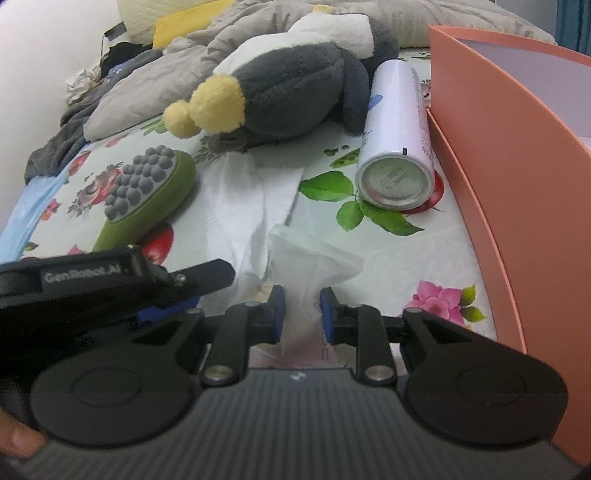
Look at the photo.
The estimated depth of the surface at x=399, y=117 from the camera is 19.9 centimeters.
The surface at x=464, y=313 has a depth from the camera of 14.7 centimeters.
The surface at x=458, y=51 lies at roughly 13.7 centimeters from the camera.
